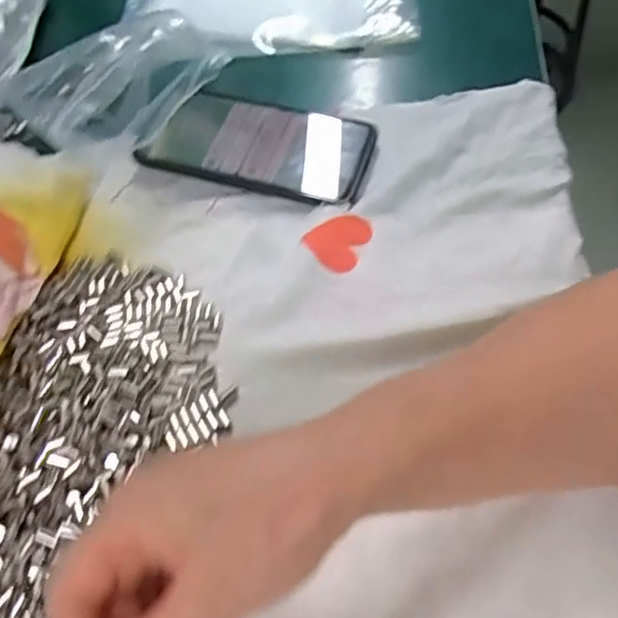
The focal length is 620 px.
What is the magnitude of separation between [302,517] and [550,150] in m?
0.33

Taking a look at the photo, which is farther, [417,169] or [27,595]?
[417,169]

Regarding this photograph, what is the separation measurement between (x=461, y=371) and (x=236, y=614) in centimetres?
12.1

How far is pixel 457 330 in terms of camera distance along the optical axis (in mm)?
342

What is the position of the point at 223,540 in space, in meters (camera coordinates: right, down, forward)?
(-0.028, 0.075, 0.200)

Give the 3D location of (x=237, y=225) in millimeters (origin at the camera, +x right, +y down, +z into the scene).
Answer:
(-47, -55, 406)

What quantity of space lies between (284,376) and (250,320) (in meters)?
0.04

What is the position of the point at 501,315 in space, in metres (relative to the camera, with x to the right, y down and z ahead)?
(0.107, 0.003, 0.343)

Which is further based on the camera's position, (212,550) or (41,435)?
(41,435)

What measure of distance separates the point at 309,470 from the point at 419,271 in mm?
198

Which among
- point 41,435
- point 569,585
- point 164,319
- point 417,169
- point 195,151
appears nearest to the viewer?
point 569,585

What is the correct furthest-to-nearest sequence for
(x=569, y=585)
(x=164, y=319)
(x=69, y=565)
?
(x=164, y=319), (x=569, y=585), (x=69, y=565)

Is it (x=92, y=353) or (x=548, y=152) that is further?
(x=548, y=152)

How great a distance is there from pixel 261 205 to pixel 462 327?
158 mm

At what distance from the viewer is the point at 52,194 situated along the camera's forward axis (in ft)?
1.33

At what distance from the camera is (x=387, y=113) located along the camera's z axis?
44.7 cm

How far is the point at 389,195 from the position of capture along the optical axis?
40.5 cm

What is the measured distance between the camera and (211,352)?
14.00 inches

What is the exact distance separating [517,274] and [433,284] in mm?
51

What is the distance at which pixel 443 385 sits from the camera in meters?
0.24

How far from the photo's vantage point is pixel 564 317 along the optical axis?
0.883 feet

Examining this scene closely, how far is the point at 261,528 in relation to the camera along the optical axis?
201 millimetres

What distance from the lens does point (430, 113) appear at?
0.45m
